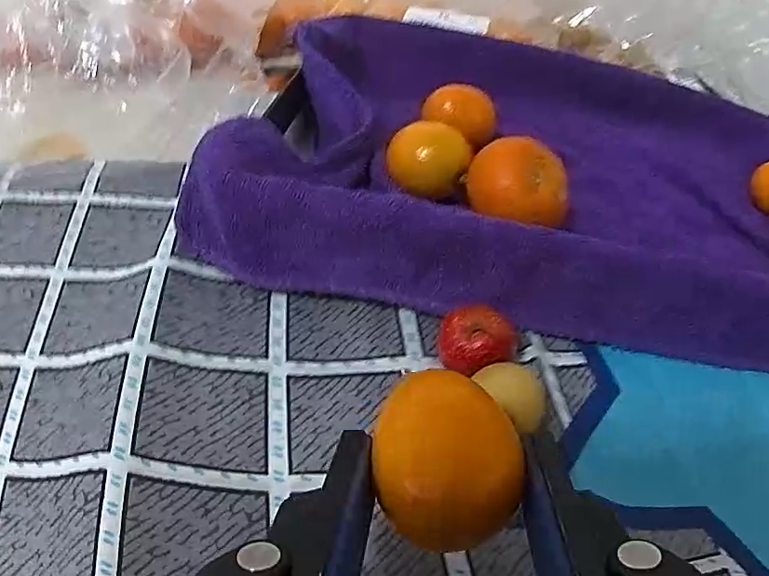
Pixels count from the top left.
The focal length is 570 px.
<question>Hey, how wide's the large orange @ 447,451? In centimetres, please. Tell me briefly.</question>
<answer>A grasp on the large orange @ 447,451 requires a jaw opening of about 2.9 cm.</answer>
<question>distance the large orange @ 447,451 and the yellow fruit @ 509,384
In centimetres, please. Tell me briefly.</question>
<answer>Going straight from the large orange @ 447,451 to the yellow fruit @ 509,384 covers 5.3 cm.</answer>
<question>The large orange @ 447,451 is how far from the camera? In centimetres, please. Tell me briefly.</question>
<answer>Seen from the camera, the large orange @ 447,451 lies at a depth of 10.3 cm.</answer>
